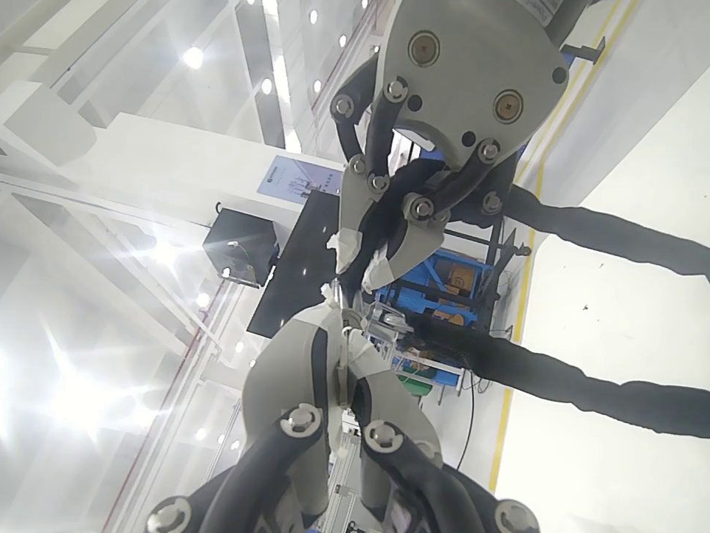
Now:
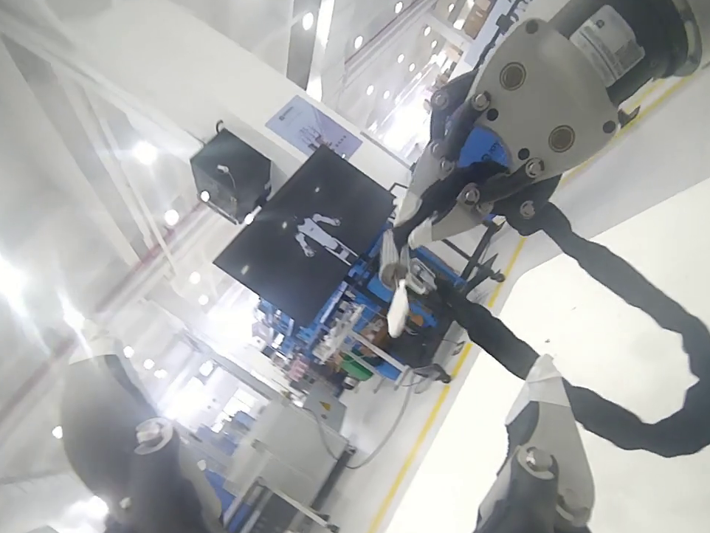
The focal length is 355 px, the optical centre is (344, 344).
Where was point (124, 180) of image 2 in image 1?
[153, 282]
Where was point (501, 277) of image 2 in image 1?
[527, 250]
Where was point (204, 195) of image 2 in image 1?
[225, 272]
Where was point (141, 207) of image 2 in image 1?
[175, 300]
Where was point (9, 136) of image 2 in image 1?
[48, 277]
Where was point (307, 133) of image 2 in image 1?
[296, 185]
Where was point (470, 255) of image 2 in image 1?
[488, 239]
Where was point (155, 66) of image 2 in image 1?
[150, 177]
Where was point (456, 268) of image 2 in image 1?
[478, 256]
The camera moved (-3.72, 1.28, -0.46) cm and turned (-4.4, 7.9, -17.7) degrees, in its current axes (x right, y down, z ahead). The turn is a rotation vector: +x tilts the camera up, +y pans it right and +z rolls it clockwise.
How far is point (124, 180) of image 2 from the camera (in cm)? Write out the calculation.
In image 1: (153, 282)
Lens distortion: too large to triangulate
Depth by eye: about 474.2 cm
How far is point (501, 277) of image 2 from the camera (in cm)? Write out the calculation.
In image 1: (527, 250)
Lens distortion: small
Corrected for the turn = (527, 250) rotated by (4.4, -7.9, 17.7) degrees = (494, 278)
Shift in x = 494 - 501 = -7 px, too small to triangulate
Depth by eye: about 271.8 cm
